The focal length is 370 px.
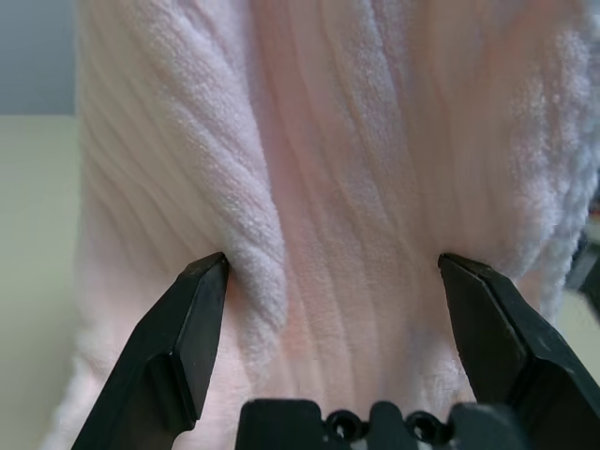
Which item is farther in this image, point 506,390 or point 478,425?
point 506,390

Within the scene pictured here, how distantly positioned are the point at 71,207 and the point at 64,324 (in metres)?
0.24

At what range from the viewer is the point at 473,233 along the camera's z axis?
110 mm

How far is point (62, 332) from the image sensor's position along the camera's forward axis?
0.938 ft

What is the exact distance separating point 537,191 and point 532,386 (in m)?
0.05

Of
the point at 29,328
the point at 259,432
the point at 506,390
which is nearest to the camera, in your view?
the point at 259,432

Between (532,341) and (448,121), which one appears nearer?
(532,341)

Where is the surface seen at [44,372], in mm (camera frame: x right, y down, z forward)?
(-176, 99, 251)

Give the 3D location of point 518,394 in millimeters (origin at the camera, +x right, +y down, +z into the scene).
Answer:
(46, 35, 77)

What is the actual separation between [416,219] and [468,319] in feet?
0.11

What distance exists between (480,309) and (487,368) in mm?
14

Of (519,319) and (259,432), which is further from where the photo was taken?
(519,319)

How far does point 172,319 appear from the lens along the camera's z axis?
83 mm

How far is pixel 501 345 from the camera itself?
0.08 meters

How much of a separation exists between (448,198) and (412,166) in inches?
0.58

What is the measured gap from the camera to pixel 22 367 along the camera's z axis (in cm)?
25.1

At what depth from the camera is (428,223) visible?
118mm

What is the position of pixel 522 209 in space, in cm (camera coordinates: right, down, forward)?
(6.0, -0.5, 9.9)

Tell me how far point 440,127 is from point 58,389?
0.28 m

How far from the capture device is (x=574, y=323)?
18.04 inches

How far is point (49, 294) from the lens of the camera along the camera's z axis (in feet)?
1.05

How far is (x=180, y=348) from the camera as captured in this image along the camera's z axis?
7.7cm

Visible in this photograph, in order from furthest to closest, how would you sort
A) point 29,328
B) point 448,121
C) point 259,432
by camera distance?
point 29,328 → point 448,121 → point 259,432
